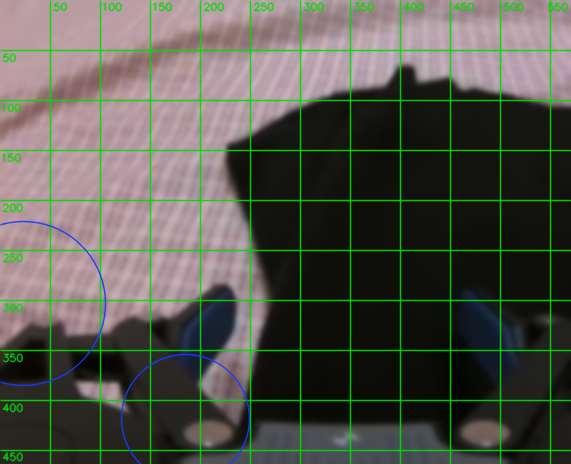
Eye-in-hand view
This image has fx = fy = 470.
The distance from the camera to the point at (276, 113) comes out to 28.2 centimeters.
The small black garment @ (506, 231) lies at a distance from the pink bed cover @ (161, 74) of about 25.3 centimeters.
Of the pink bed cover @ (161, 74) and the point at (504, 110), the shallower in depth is the point at (504, 110).
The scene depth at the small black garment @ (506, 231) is 19.8 centimeters.
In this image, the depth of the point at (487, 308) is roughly 12.4 centimeters.
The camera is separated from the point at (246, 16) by 34.3 centimeters.
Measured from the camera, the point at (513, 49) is 31.7 centimeters away.
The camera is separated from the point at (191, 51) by 33.0 centimeters.
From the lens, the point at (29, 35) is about 41.0 centimeters away.
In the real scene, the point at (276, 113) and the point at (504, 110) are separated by 14.2 centimeters, point to point.
